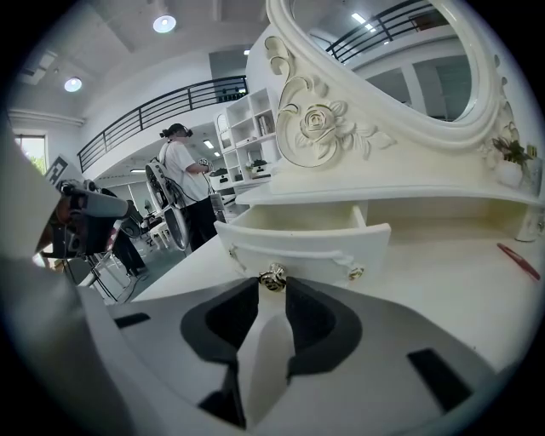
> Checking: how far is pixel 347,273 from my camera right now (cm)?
8.9 cm
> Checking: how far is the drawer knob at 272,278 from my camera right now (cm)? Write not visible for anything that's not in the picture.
10.8 cm
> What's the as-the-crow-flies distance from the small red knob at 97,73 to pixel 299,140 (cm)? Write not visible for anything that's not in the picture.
not visible
